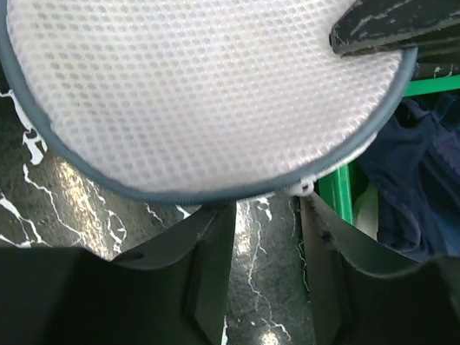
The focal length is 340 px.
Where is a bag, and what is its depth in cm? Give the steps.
Pixel: (194, 63)
Opposite edges: (4, 72), (412, 72)
Span in pixels = 412 − 4 = 408 px
True span ≈ 14.4 cm
Depth = focal length × true span / span in pixels = 340 × 14.4 / 408 = 12.0 cm
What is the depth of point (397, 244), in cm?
25.7
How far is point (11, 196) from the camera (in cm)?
23.5
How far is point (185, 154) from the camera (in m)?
0.113
